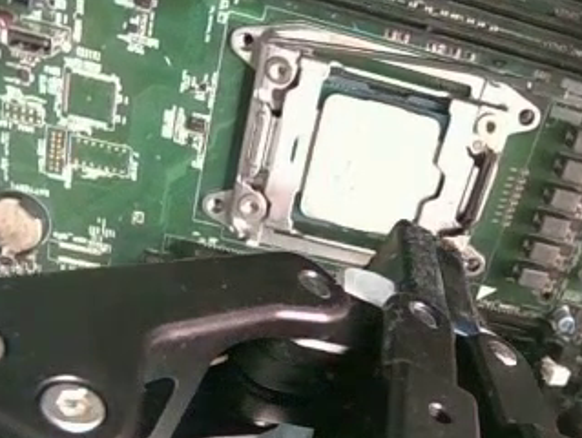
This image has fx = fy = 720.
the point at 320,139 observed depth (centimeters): 24.1
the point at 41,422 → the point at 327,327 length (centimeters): 4.9
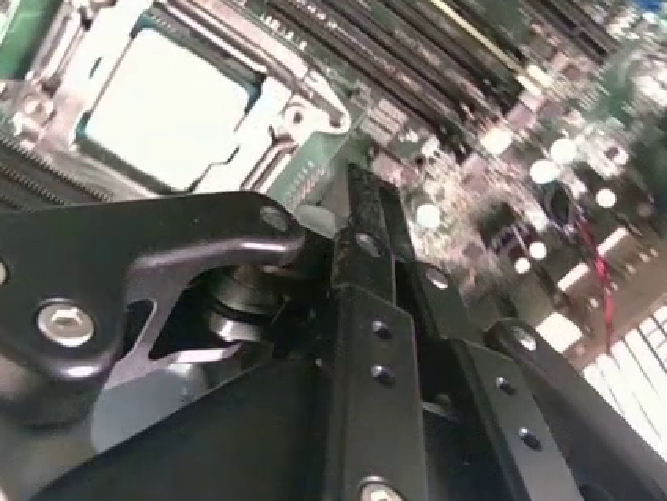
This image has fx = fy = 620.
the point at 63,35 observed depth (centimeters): 18.5
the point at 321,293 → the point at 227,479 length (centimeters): 4.9
